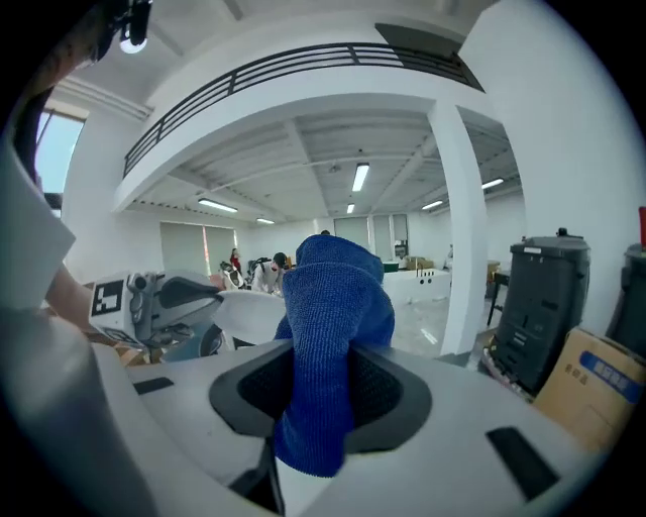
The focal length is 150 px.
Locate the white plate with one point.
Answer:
(244, 312)

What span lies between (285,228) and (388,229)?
3.790 meters

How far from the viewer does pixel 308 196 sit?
4012mm

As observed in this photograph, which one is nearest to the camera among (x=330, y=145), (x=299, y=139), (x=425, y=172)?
(x=299, y=139)

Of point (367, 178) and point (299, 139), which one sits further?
point (367, 178)

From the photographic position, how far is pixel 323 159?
2333 millimetres

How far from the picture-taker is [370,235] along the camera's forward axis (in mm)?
5536

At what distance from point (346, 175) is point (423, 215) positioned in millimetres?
4060

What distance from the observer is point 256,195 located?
350.8cm

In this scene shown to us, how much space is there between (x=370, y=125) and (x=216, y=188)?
8.937 ft

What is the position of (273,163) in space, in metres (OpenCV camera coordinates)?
(-0.860, -1.720, 2.260)

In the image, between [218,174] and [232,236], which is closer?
[218,174]

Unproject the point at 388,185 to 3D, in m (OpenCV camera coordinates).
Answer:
(1.751, -2.123, 3.682)

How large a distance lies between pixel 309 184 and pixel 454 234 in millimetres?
3046

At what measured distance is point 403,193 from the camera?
429.2cm

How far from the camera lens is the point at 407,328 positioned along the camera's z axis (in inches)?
86.55

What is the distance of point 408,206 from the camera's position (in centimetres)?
488.8

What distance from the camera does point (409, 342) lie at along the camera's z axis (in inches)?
72.97
